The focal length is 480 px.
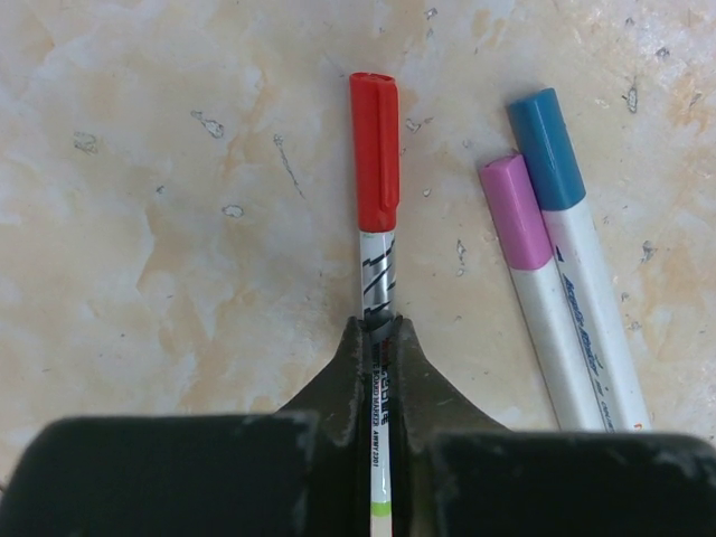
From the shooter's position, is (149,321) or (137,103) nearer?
(137,103)

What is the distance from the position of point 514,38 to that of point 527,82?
0.038ft

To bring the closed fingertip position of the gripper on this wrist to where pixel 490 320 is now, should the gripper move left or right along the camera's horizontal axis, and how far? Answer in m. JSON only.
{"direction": "right", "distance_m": 0.033}

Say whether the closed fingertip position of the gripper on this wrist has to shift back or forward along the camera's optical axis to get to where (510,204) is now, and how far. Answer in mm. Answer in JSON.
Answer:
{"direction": "back", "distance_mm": 22}

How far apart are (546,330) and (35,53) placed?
6.50 inches

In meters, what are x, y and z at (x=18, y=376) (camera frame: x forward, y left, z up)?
(0.174, 0.119, -0.038)

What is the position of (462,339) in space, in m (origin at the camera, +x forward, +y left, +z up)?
(0.150, -0.033, -0.022)

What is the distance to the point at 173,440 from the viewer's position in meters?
0.034

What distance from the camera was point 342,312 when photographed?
0.152m

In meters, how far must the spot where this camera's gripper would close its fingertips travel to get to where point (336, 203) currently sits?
0.042

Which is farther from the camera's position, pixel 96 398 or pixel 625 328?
pixel 96 398

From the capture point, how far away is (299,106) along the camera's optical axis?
0.442ft

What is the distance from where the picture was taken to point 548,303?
0.133 m

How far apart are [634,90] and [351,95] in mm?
75

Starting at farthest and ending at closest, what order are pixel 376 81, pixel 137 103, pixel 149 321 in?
pixel 149 321 → pixel 137 103 → pixel 376 81

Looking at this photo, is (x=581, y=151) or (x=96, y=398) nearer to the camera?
(x=581, y=151)

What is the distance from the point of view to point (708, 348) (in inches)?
5.57

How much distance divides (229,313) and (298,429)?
0.127 meters

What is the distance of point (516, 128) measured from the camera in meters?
0.125

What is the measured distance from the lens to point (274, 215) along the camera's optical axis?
145 millimetres

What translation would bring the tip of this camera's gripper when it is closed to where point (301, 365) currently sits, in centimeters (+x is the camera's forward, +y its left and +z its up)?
(1.0, 2.6, -1.2)

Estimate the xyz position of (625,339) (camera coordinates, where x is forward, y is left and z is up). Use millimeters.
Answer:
(138, -79, -21)

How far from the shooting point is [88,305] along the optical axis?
16.2 centimetres

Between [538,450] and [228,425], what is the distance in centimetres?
2.2

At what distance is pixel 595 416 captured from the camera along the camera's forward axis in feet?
0.471

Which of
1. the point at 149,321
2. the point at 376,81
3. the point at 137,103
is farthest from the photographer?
the point at 149,321

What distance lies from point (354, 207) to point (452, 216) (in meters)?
0.029
